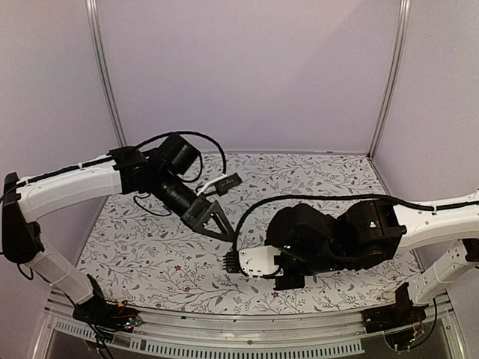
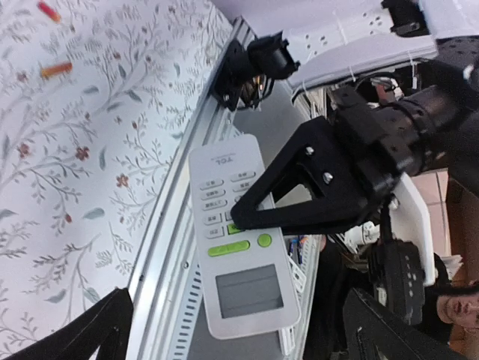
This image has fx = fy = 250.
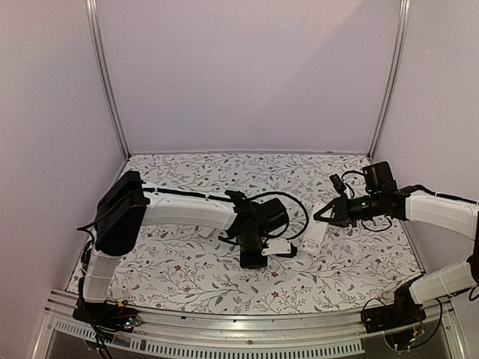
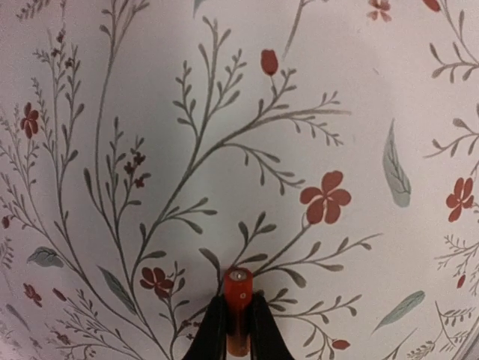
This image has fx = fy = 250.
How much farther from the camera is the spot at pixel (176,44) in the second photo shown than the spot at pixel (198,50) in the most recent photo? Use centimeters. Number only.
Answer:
33.5
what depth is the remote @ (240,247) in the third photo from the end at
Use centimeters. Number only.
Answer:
15.5
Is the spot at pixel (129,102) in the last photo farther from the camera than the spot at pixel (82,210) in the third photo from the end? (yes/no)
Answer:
No.
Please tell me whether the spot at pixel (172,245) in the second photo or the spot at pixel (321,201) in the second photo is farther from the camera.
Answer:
spot at pixel (172,245) in the second photo
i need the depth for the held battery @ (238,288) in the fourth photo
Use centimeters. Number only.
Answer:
8.1
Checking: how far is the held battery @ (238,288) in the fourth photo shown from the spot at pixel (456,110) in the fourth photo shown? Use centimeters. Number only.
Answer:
10.4
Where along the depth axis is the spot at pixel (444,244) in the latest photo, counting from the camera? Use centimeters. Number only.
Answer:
8.3
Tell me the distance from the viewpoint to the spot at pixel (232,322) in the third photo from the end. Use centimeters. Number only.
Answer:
13.5
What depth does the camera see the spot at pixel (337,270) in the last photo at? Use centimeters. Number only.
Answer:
8.8
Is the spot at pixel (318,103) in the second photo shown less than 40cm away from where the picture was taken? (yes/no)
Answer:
No.
